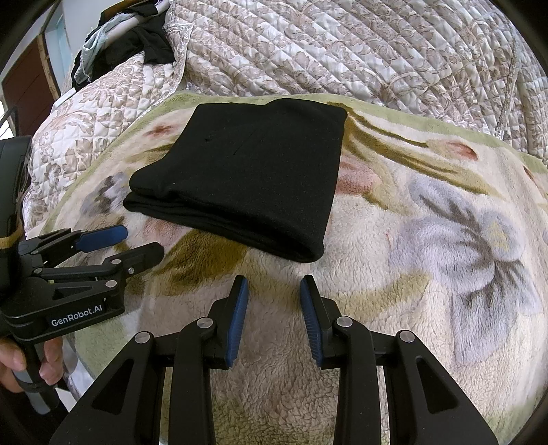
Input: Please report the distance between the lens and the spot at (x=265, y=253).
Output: about 14 centimetres
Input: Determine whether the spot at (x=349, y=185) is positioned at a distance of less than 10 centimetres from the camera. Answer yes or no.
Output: no
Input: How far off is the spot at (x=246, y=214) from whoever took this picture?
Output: about 12 centimetres
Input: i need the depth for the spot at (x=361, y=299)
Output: about 11 centimetres
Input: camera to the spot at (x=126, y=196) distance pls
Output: about 19 centimetres
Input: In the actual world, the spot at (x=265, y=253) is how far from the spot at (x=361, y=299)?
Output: about 7 centimetres
